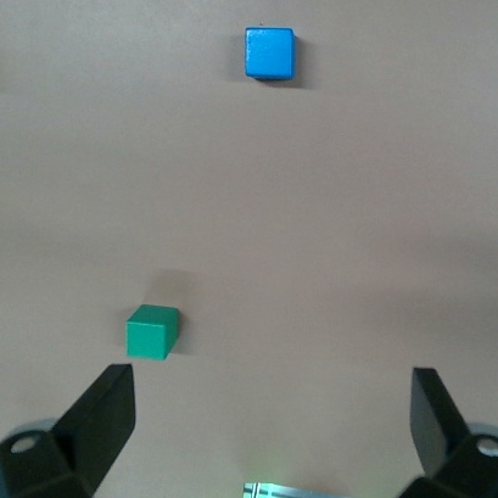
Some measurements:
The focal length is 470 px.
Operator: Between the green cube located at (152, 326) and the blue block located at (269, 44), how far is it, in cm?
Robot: Roughly 35.9 centimetres.
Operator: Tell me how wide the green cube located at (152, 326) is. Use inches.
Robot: Roughly 2.4 inches.
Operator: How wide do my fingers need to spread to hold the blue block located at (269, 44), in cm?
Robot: Roughly 5.1 centimetres.
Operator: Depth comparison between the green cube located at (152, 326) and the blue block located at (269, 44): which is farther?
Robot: The green cube.
